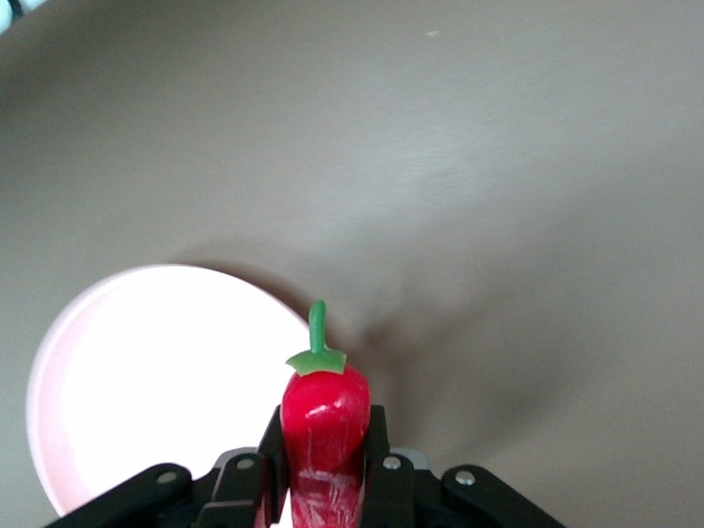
Kindly provide the distance between the red chili pepper seen at <325, 413> and the surface at <678, 189>. Tell me briefly.

Estimated: 21.3 cm.

Please tell me the depth of the red chili pepper seen at <325, 413> as seen from the camera. Tell me briefly.

Roughly 12.8 cm from the viewpoint.

Could you estimate how far the surface at <360, 465> is from the camera? Tell me briefly.

13.2 cm from the camera.

I'm checking: the surface at <560, 462> further than 13 cm from the camera?

Yes.

